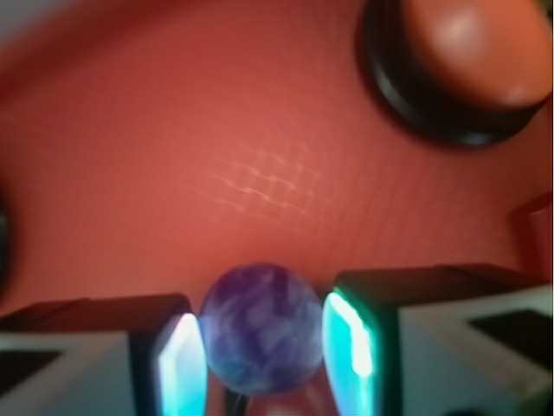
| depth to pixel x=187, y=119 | 4.7 in |
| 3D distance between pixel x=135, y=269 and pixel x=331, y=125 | 4.0 in |
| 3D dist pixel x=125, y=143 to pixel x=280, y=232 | 3.0 in |
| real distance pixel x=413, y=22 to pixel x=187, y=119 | 3.5 in |
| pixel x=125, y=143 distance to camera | 4.7 in |
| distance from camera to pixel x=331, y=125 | 4.7 in |
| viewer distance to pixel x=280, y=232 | 4.7 in |
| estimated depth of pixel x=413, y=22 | 3.5 in |
